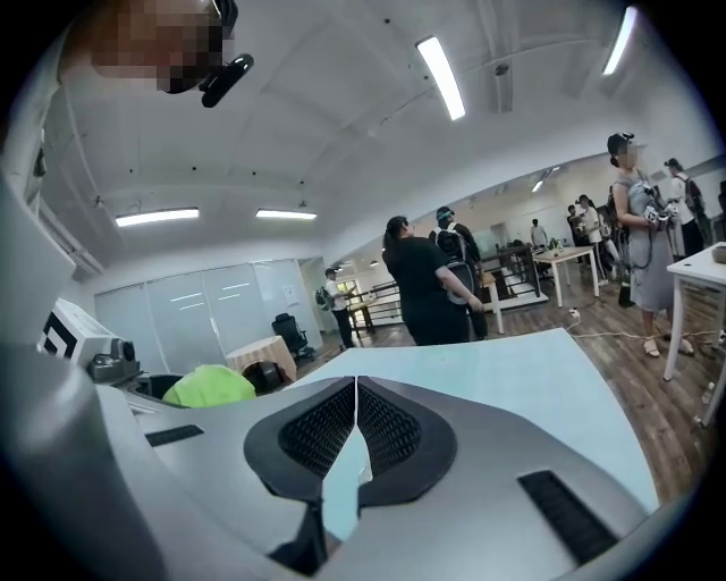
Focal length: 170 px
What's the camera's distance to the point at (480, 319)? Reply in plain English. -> It's about 5.6 ft away.
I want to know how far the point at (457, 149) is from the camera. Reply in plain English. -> Looks like 7.6 ft.
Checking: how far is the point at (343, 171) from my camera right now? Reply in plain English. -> Estimated at 9.9 ft.
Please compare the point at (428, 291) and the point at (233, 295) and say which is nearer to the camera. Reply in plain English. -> The closer one is the point at (428, 291).
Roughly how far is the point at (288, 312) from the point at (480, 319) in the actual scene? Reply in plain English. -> Around 10.7 ft, point to point.
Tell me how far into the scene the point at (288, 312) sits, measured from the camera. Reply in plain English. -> Looks like 10.8 ft.
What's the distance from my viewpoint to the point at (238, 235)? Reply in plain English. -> It's about 9.1 ft away.
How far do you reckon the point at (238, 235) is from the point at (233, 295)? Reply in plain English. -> Looks like 3.8 ft.
